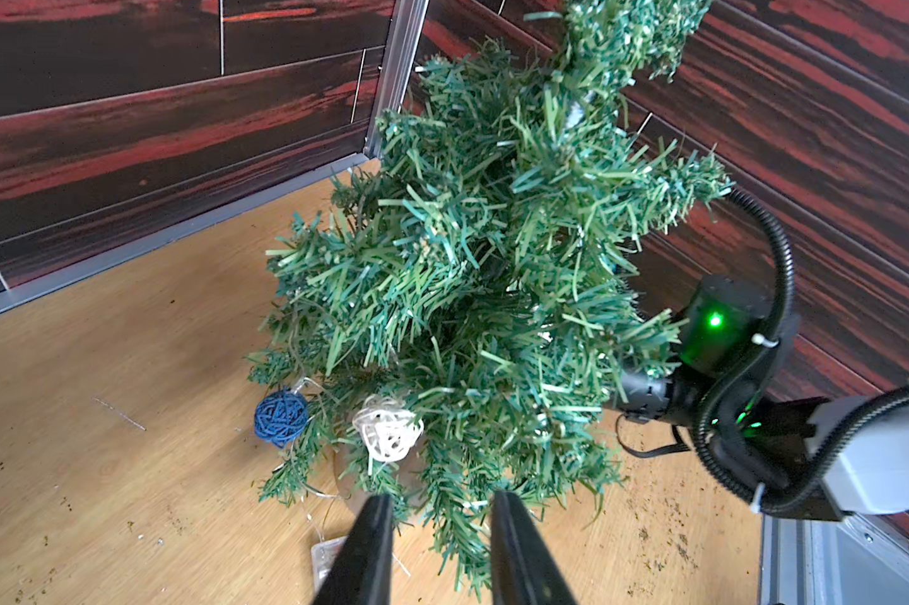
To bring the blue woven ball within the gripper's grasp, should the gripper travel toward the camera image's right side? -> No.
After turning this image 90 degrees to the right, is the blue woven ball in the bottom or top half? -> Top.
